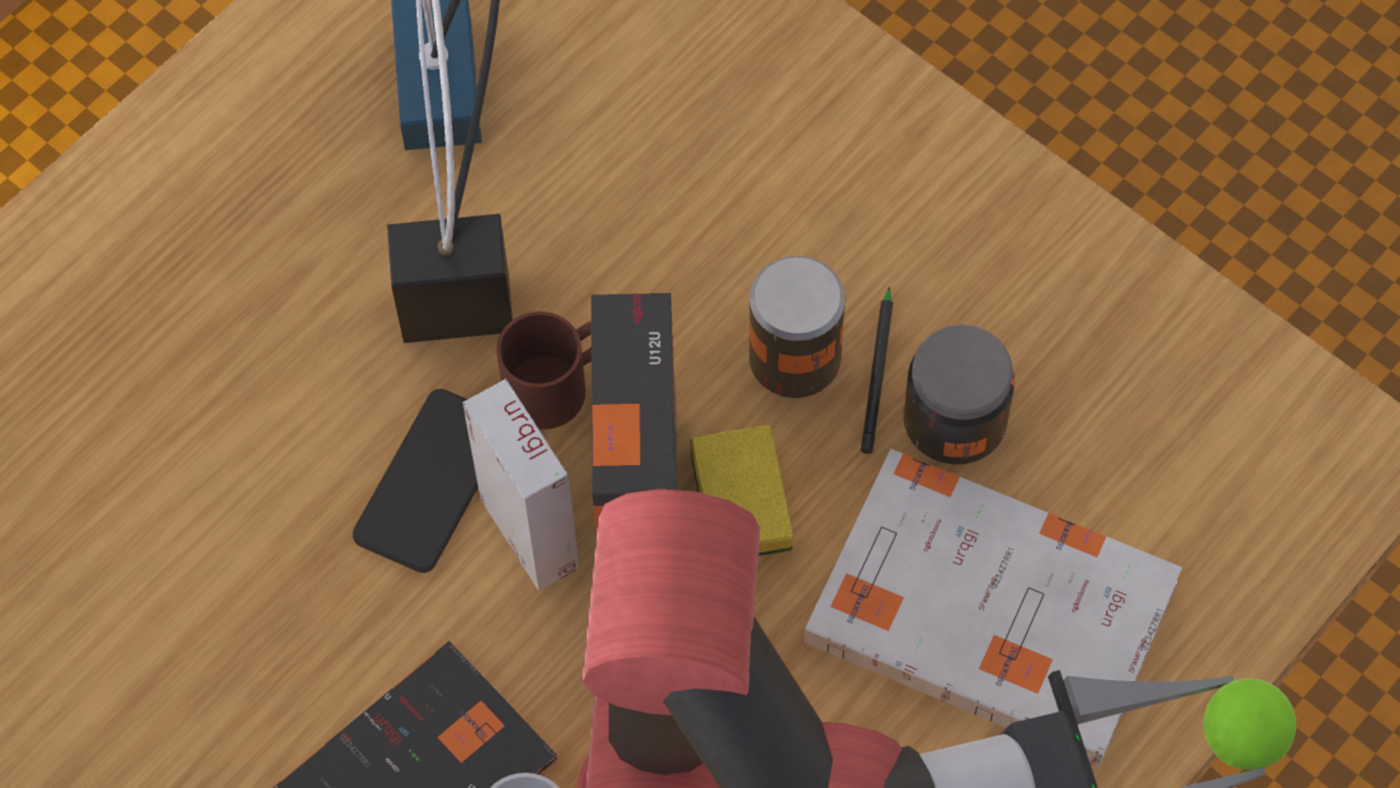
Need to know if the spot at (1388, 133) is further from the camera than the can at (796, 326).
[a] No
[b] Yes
b
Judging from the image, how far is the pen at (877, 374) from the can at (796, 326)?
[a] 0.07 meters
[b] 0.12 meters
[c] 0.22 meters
b
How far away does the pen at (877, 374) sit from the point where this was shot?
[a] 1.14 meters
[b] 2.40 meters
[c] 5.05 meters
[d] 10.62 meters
b
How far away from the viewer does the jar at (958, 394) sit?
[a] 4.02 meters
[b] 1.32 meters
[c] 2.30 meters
c
